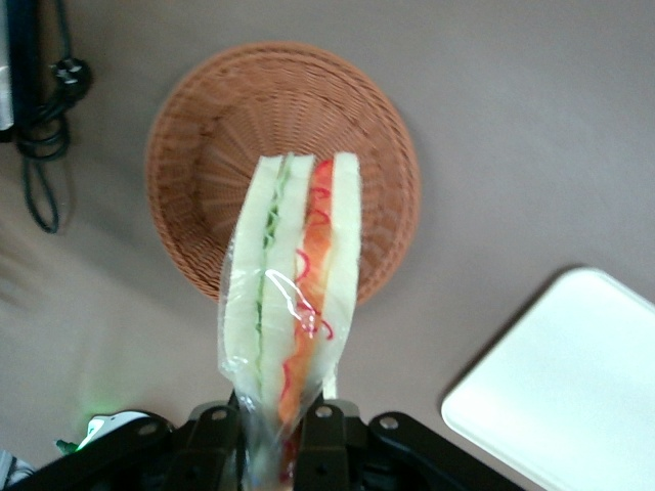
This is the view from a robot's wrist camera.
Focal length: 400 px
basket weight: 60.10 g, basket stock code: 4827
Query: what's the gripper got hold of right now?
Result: it's holding a sandwich in clear plastic wrap.
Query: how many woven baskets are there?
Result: just one
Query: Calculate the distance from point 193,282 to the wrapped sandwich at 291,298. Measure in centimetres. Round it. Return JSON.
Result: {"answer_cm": 34}
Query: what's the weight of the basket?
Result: 60.10 g
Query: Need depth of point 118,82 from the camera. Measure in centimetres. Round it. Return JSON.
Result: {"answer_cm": 46}
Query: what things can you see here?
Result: a wrapped sandwich, a round woven basket, a black cable, a white flat object and a black gripper
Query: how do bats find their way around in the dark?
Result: most of them make high-pitched calls and listen for the echoes.
